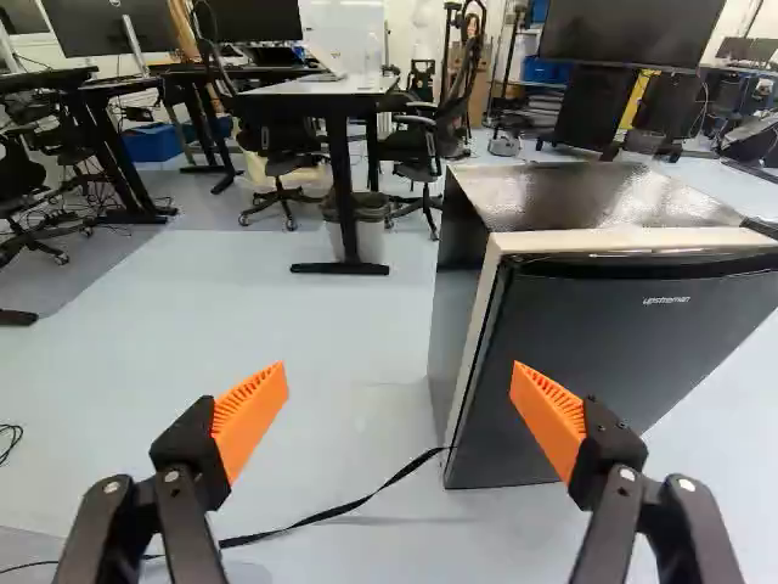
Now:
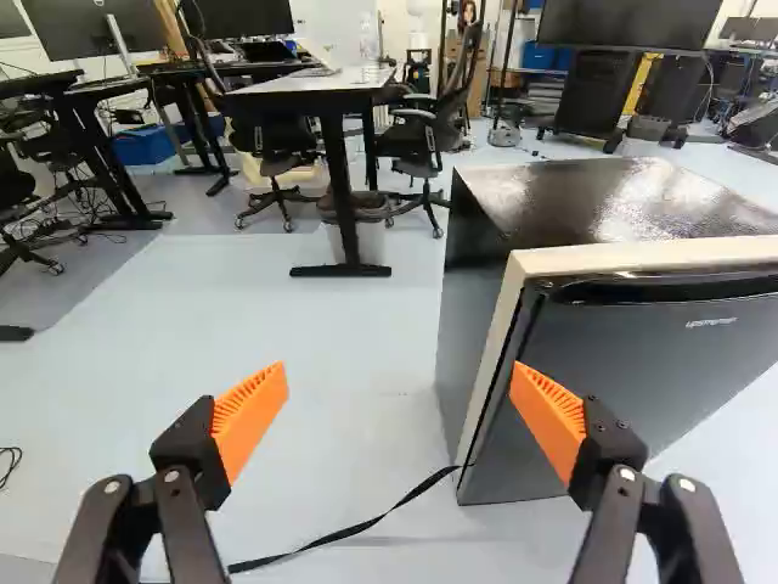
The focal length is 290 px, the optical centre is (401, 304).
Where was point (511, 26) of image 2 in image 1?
[512, 40]
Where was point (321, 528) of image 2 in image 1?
[310, 509]
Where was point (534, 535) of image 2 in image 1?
[516, 520]
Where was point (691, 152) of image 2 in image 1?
[684, 166]
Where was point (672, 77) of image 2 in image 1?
[669, 93]
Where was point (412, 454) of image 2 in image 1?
[403, 441]
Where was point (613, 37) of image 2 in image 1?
[611, 53]
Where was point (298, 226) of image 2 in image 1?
[300, 225]
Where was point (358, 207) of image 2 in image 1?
[358, 207]
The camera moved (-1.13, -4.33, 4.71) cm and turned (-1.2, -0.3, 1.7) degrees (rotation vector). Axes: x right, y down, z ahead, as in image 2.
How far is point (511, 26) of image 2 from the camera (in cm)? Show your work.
In image 1: (512, 40)
Lens distortion: small
Corrected for the turn = (512, 40) rotated by (1.2, 0.3, -1.7) degrees = (508, 25)
Parallax in x = 508 - 511 = -3 px, too small to triangulate
Estimated depth ≈ 328.6 cm
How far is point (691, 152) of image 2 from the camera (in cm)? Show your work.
In image 1: (684, 166)
Lens distortion: too large to triangulate
Estimated depth ≈ 326.7 cm
